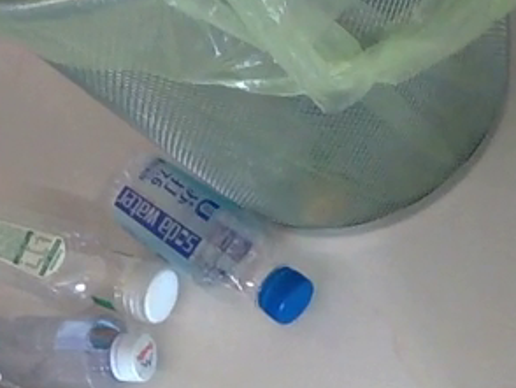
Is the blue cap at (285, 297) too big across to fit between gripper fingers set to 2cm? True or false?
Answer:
True
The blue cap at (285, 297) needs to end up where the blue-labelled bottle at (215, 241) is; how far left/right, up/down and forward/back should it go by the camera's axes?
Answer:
Left: 3.9cm / up: 3.2cm / forward: 2.3cm
